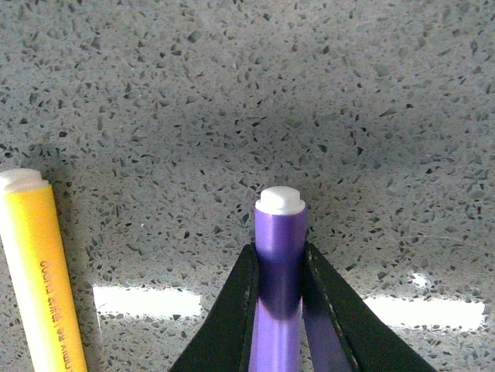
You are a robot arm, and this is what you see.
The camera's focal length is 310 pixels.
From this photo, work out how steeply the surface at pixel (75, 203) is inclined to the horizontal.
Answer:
0 degrees
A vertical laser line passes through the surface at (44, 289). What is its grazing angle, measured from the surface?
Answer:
50 degrees
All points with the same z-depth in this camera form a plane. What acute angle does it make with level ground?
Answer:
11 degrees
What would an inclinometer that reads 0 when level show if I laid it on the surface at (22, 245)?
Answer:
19 degrees
